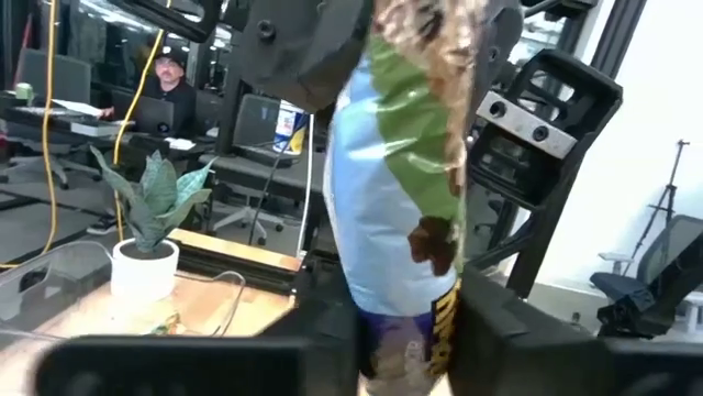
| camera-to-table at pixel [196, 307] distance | 1.9 ft |
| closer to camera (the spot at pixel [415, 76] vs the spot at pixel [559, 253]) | the spot at pixel [415, 76] |
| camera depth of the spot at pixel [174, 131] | 7.2 ft |
